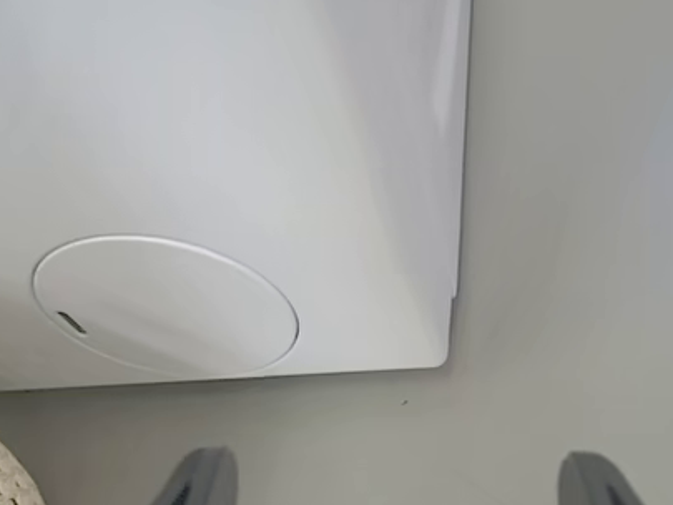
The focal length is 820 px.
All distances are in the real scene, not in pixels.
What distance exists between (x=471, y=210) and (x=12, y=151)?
23.5cm

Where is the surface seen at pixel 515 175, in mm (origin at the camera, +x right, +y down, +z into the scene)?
(95, -40, 427)

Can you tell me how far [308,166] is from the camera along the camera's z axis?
25.1cm

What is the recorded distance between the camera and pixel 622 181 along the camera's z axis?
15.98 inches

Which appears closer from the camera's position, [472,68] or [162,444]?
[162,444]

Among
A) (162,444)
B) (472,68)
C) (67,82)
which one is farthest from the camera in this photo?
(472,68)

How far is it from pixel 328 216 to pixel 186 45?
7.5 cm

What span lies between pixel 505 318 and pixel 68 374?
0.683 feet

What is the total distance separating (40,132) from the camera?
0.251 metres

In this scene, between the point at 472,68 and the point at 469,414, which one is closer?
the point at 469,414

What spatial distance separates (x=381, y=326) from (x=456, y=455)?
0.236 ft

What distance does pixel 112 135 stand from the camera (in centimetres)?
24.9

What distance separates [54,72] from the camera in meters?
0.230

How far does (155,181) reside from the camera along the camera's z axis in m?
0.263

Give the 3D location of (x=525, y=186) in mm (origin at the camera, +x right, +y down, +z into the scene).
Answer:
(99, -34, 421)

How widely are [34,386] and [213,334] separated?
12.2cm

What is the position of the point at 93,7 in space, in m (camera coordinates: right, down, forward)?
(-0.060, -0.061, 0.211)

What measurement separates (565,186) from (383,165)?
19.1 centimetres

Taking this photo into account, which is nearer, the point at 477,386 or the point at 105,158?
the point at 105,158

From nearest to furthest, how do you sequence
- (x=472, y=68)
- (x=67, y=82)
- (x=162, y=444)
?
(x=67, y=82) < (x=162, y=444) < (x=472, y=68)

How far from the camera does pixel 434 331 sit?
326 mm

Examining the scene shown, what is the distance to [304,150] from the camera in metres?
0.245

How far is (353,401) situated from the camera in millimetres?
376
